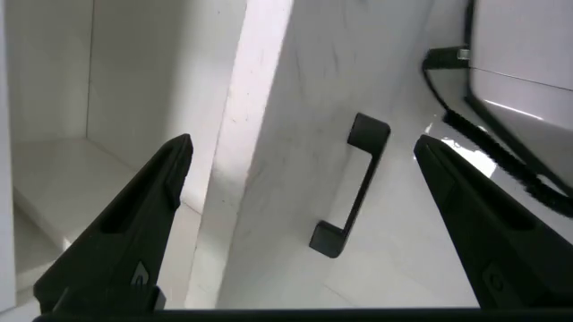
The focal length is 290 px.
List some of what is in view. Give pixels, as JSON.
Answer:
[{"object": "black drawer handle", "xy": [368, 135]}]

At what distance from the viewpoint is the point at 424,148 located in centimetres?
12.3
